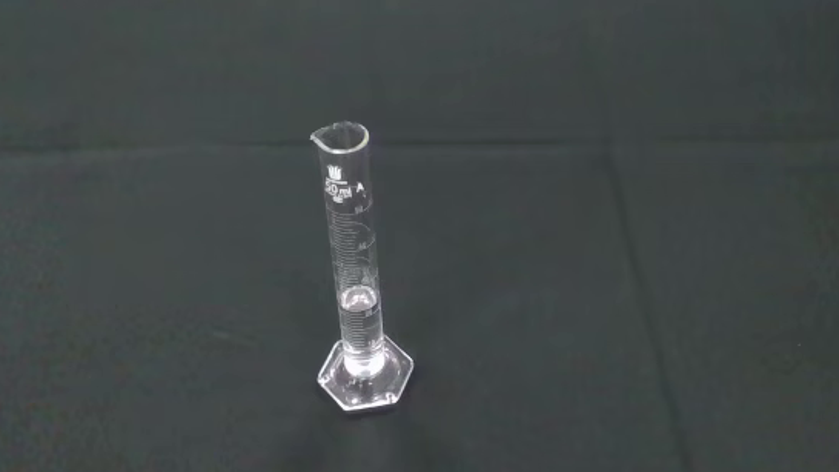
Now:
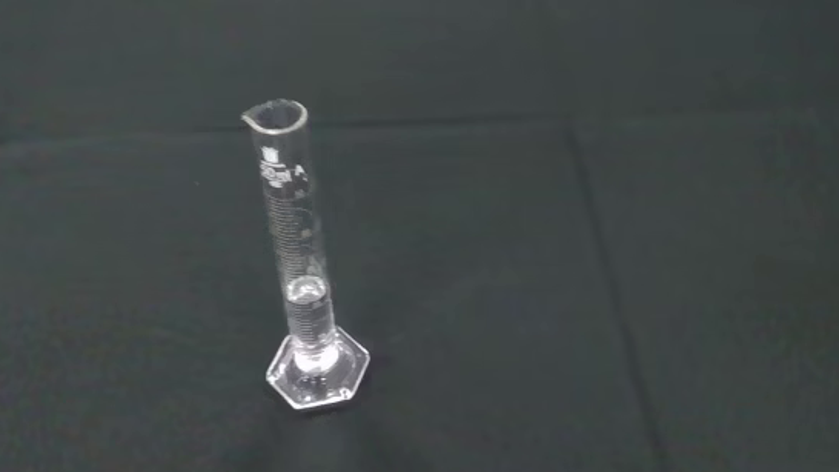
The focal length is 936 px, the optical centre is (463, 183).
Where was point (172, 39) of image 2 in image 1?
[229, 56]
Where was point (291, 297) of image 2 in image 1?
[344, 305]
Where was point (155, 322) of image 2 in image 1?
[214, 324]
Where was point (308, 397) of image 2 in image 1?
[355, 399]
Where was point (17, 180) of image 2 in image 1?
[85, 186]
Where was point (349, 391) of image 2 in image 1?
[394, 395]
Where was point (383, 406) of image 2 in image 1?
[426, 411]
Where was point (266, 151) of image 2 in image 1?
[331, 169]
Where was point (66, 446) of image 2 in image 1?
[132, 437]
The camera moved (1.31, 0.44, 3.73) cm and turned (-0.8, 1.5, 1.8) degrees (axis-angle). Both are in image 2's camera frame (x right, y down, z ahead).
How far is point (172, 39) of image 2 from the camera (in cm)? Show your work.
Match in image 1: (229, 56)
Lens distortion: small
Corrected for the turn = (229, 56) rotated by (0.8, -1.5, -1.8) degrees = (198, 50)
Disparity in x = 198 − 172 = 26 px
Pixels from centre = 198 − 463 = -265 px
Depth = (focal length × move right − pixels from centre × move ahead) / disparity = (936 × 1.31 − (-265) × 3.73) / 26 = (1226.16 − (-988.45)) / 26 = 2214.61 / 26 = 85.2 cm
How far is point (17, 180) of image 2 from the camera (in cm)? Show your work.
Match in image 1: (85, 186)
Lens distortion: small
Corrected for the turn = (85, 186) rotated by (0.8, -1.5, -1.8) degrees = (56, 185)
Disparity in x = 56 − 17 = 39 px
Pixels from centre = 56 − 463 = -407 px
Depth = (focal length × move right − pixels from centre × move ahead) / disparity = (936 × 1.31 − (-407) × 3.73) / 39 = (1226.16 − (-1518.11)) / 39 = 2744.27 / 39 = 70.4 cm
